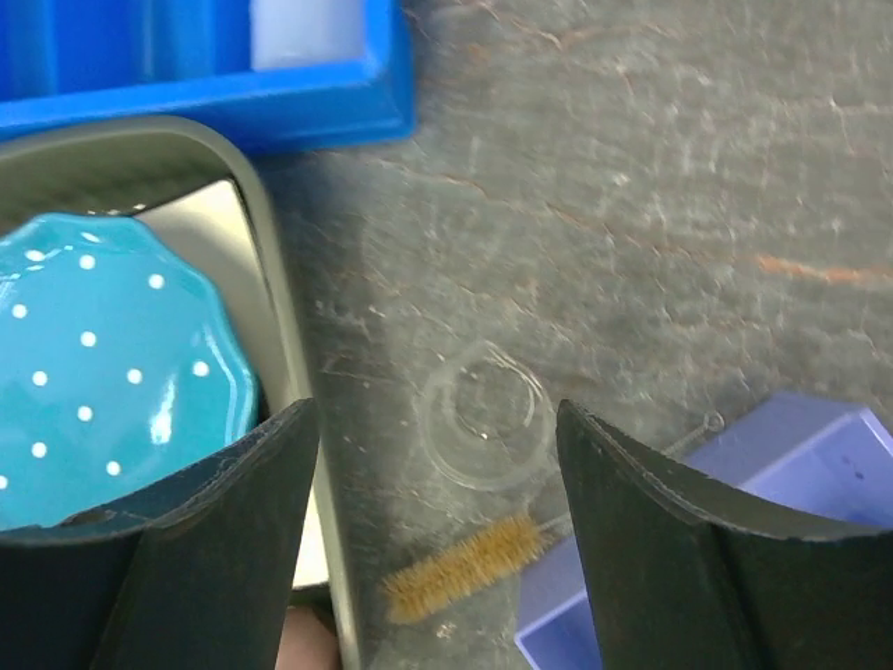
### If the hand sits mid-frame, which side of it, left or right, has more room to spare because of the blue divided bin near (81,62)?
right

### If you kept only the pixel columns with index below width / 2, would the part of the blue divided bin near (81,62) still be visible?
yes

